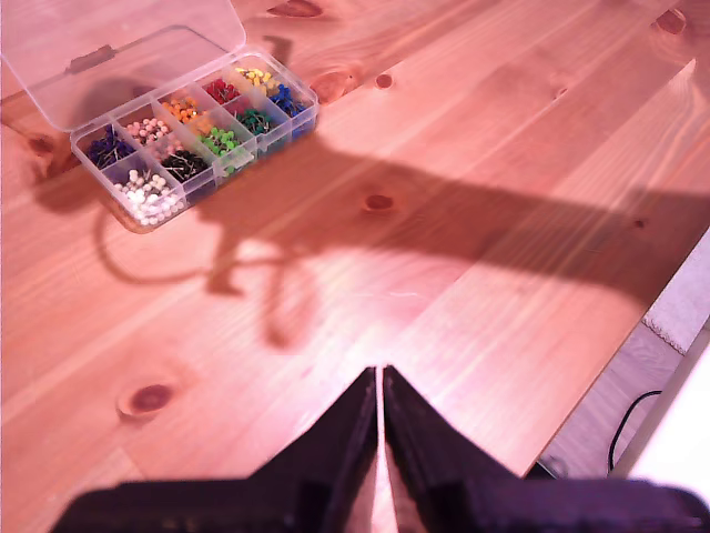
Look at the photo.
1. Depth-wise, how much farther is the point at (691,279) than the point at (368,160)? A rough figure will do. Tell me briefly.
My estimate is 35 inches.
2. Is the box seen at (168,110) further away from the camera than the point at (83,332)? (yes/no)
Yes.
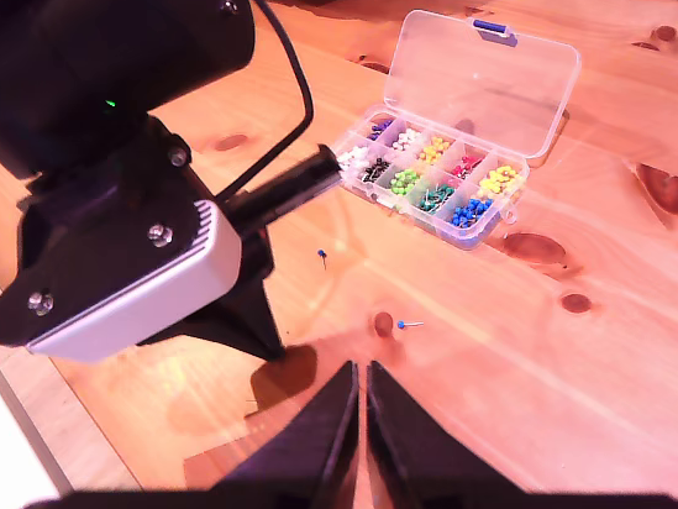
3. Depth-wise, how much farther is the point at (342,127) than the point at (111,84)? A rough figure will do. Tell me briefly.
My estimate is 10 inches.
4. Is the point at (359,20) further away from the camera than the blue pin seen at (401,325)? (yes/no)
Yes.
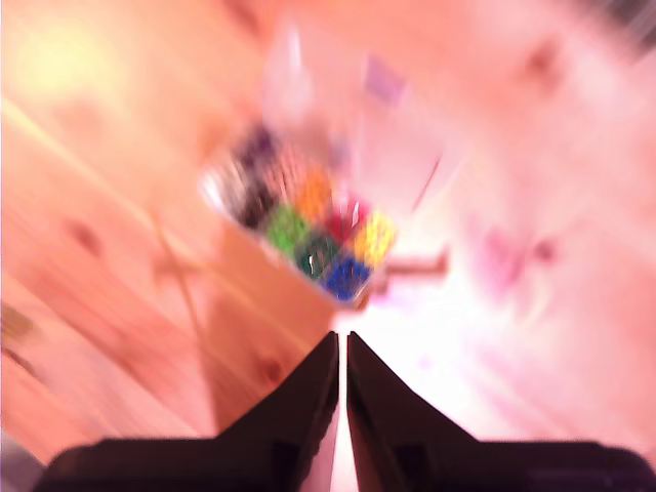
5. Is the point at (127,426) further away from the camera than the point at (391,463)? (yes/no)
Yes.
